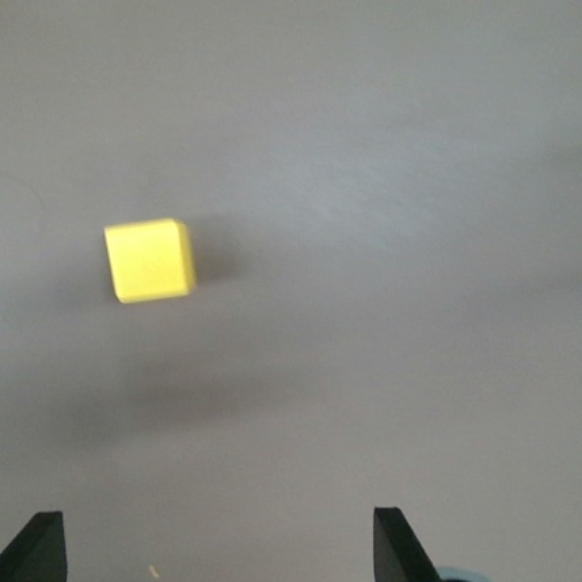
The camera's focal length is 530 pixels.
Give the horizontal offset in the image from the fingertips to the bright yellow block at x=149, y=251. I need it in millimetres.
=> Best guess: 56 millimetres to the left.
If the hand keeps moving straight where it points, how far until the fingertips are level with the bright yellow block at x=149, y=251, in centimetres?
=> 19.2 centimetres in the pointing direction.
